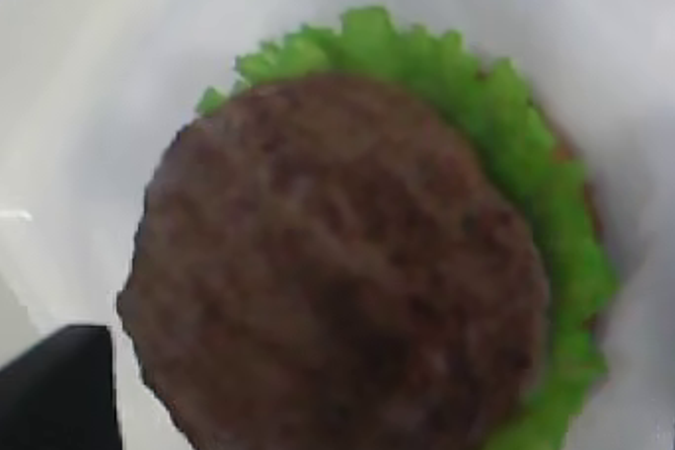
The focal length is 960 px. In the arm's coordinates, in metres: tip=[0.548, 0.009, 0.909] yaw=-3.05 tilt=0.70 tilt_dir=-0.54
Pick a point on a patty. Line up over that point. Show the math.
Patty: at (338, 293)
Going straight down, the gripper lands at: (647, 312)
Error right in the picture: about -0.040 m
Error up in the picture: about 0.006 m
Picture right, in the arm's axes = (cos(yaw), sin(yaw)) = (cos(-3.05), sin(-3.05)) = (-0.996, -0.091)
Picture up, in the arm's axes = (-sin(yaw), cos(yaw)) = (0.091, -0.996)
Move = error right * picture right + error up * picture up = -0.040 * (-0.996, -0.091) + 0.006 * (0.091, -0.996) = (0.040, -0.002) m
New position = tip + move = (0.548, 0.009) + (0.040, -0.002) = (0.588, 0.007) m
Length of the move = sqrt(0.040^2 + (-0.002)^2) = 0.040 m
Lined up before moving (within 0.02 m)? 0.040 >= 0.02, so no
